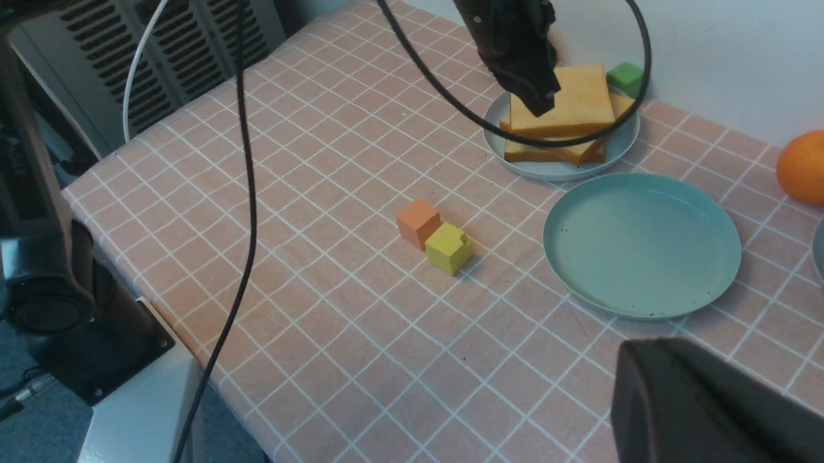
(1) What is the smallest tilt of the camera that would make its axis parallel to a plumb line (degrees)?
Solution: 42
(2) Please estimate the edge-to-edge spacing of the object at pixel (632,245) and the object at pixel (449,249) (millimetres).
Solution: 76
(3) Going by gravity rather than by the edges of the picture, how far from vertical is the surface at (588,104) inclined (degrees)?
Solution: 89
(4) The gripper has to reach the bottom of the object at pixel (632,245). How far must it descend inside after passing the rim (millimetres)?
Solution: 15
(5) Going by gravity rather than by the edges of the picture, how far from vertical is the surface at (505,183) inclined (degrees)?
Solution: 90
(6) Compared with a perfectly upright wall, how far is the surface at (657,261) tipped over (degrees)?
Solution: 90
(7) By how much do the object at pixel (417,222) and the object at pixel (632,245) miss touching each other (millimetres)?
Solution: 109
